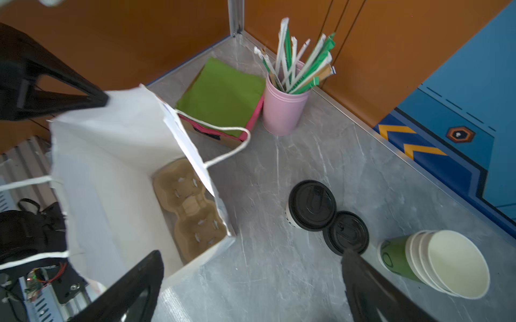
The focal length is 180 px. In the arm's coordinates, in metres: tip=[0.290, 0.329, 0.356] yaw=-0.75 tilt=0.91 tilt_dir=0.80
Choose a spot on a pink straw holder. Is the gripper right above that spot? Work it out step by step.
Pink straw holder: pixel (281, 111)
Going straight down, the gripper lands at: (246, 250)
Offset right in the image ≈ 0.084 m
Offset up in the image ≈ 0.278 m
Image right, in the arm's axes = (cos(yaw), sin(yaw)) = (cos(-0.75), sin(-0.75)) = (0.732, -0.682)
Image up, in the arm's axes = (-sin(yaw), cos(yaw)) = (0.682, 0.732)
Move = offset right * image right + offset up * image up = 0.084 * (0.732, -0.682) + 0.278 * (0.682, 0.732) = (0.251, 0.146) m
Target = tip + move = (0.290, 0.329) + (0.251, 0.146) = (0.541, 0.475) m
Length of the move = sqrt(0.251^2 + 0.146^2) = 0.290 m
Lined up (within 0.02 m)? 0.290 >= 0.02, so no
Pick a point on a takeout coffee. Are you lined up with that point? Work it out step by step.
Takeout coffee: pixel (311, 204)
Going straight down, the gripper lands at: (246, 250)
Offset right in the image ≈ 0.117 m
Offset up in the image ≈ 0.069 m
Image right, in the arm's axes = (cos(yaw), sin(yaw)) = (cos(-0.75), sin(-0.75)) = (0.732, -0.682)
Image up, in the arm's axes = (-sin(yaw), cos(yaw)) = (0.682, 0.732)
Move = offset right * image right + offset up * image up = 0.117 * (0.732, -0.682) + 0.069 * (0.682, 0.732) = (0.133, -0.029) m
Target = tip + move = (0.290, 0.329) + (0.133, -0.029) = (0.423, 0.300) m
Length of the move = sqrt(0.133^2 + (-0.029)^2) = 0.136 m
Lined up (within 0.02 m)? 0.136 >= 0.02, so no
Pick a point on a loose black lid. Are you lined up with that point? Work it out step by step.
Loose black lid: pixel (346, 233)
Going straight down, the gripper lands at: (246, 250)
Offset right in the image ≈ 0.213 m
Offset up in the image ≈ 0.029 m
Image right, in the arm's axes = (cos(yaw), sin(yaw)) = (cos(-0.75), sin(-0.75)) = (0.732, -0.682)
Image up, in the arm's axes = (-sin(yaw), cos(yaw)) = (0.682, 0.732)
Move = offset right * image right + offset up * image up = 0.213 * (0.732, -0.682) + 0.029 * (0.682, 0.732) = (0.176, -0.124) m
Target = tip + move = (0.290, 0.329) + (0.176, -0.124) = (0.466, 0.205) m
Length of the move = sqrt(0.176^2 + (-0.124)^2) = 0.215 m
Lined up (within 0.02 m)? 0.215 >= 0.02, so no
